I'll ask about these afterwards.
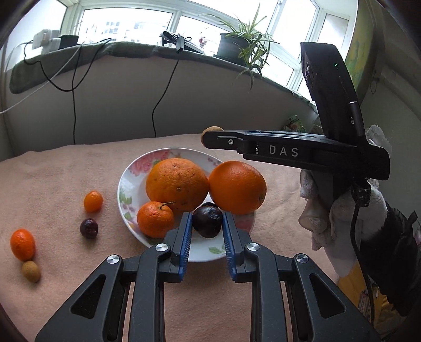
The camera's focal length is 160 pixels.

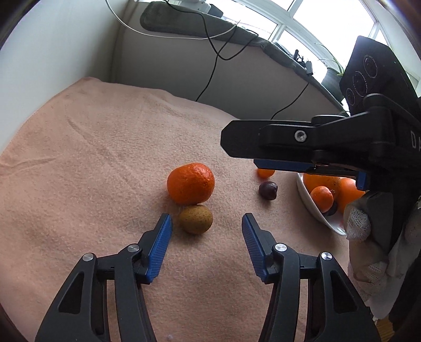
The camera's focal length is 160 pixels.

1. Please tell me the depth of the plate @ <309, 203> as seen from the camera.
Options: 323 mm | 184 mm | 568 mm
184 mm
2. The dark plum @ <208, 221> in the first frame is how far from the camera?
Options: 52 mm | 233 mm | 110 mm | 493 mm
110 mm
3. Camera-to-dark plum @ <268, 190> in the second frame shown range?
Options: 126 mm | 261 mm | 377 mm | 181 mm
181 mm
